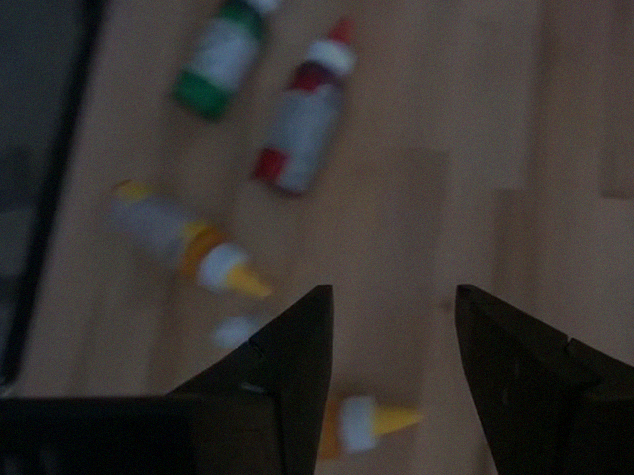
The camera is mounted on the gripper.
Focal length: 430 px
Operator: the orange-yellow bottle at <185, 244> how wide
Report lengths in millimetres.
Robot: 33 millimetres
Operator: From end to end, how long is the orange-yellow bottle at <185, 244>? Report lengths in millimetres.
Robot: 114 millimetres
